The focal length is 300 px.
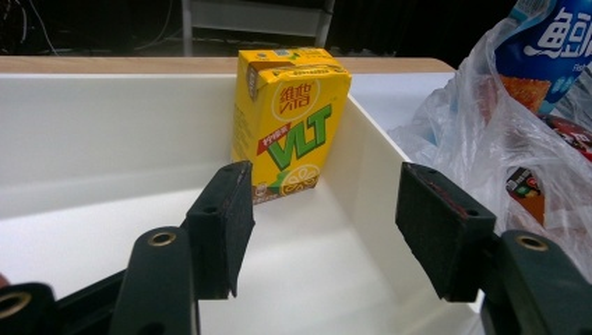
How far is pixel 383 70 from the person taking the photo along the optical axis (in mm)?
516

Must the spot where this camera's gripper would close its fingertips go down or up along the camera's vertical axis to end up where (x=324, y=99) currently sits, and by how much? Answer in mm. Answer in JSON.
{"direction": "up", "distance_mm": 50}

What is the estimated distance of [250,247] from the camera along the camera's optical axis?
0.21 meters

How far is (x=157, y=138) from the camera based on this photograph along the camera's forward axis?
0.22 m

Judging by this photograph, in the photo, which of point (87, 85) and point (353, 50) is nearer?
point (87, 85)

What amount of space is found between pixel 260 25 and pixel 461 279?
1728 mm

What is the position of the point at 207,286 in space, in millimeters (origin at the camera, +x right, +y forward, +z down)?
(-22, 76, 30)

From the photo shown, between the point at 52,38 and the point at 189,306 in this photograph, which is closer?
the point at 189,306

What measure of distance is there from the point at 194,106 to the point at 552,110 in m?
0.36

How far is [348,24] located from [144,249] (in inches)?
90.96

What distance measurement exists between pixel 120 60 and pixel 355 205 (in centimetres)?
34.7

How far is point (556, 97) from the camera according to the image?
302 millimetres

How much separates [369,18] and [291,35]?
759mm

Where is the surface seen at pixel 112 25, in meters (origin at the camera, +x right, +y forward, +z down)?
(-0.798, 1.310, -0.619)

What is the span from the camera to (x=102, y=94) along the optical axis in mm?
190

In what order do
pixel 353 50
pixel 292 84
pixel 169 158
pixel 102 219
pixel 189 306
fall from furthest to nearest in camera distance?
pixel 353 50
pixel 169 158
pixel 102 219
pixel 292 84
pixel 189 306

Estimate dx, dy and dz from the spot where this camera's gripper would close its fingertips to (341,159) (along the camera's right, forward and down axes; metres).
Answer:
(0.026, 0.126, -0.013)

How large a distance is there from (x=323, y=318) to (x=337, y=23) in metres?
2.17

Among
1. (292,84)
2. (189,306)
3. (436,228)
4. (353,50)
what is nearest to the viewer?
(189,306)

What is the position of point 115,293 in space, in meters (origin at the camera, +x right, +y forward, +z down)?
(-0.039, 0.064, 0.027)

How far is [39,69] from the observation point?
0.33 m

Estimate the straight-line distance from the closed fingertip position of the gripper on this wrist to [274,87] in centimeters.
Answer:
7.9

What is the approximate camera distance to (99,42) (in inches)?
55.49

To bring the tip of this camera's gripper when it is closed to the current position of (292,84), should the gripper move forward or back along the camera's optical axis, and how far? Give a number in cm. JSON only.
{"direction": "forward", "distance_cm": 6.2}

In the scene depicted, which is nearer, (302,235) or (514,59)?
(302,235)

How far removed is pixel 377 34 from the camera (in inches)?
88.60

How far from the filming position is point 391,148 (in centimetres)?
19.3
